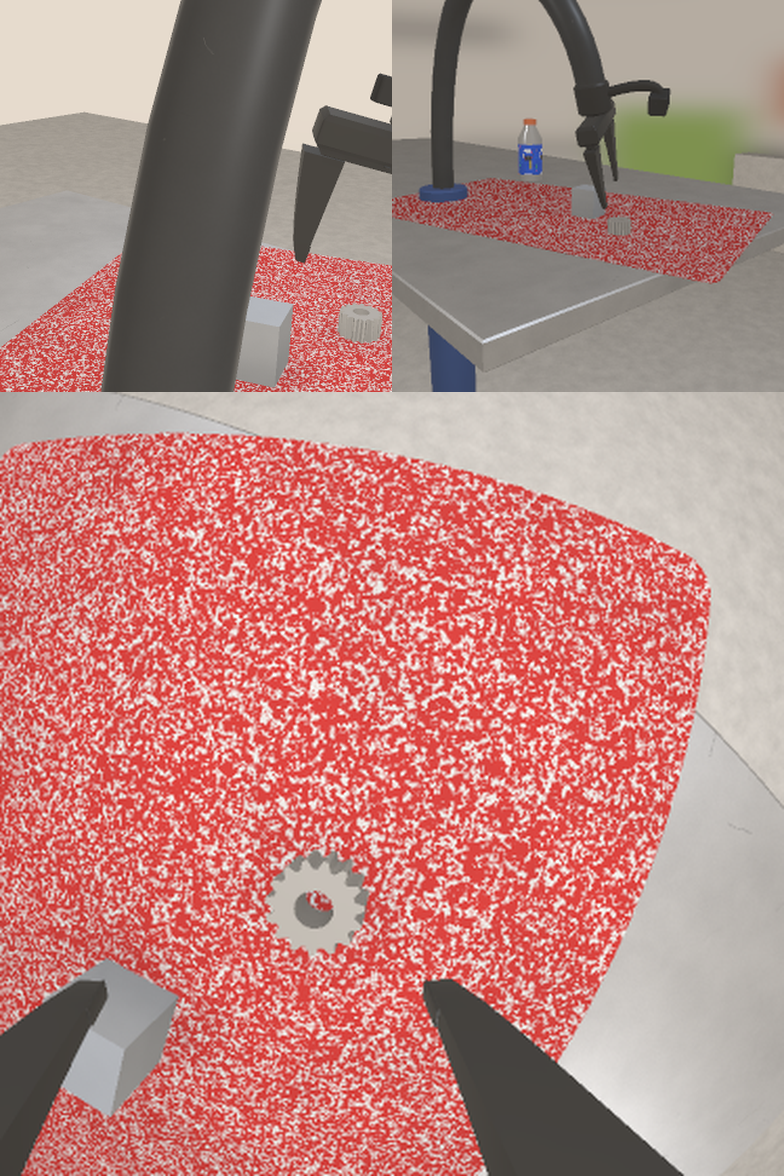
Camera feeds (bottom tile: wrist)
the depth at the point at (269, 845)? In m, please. 0.176 m
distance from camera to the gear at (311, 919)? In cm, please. 16.6 cm
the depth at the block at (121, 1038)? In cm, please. 13.9 cm
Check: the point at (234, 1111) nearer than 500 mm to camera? yes
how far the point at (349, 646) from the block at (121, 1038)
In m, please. 0.166 m
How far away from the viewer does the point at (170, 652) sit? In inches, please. 6.8 in
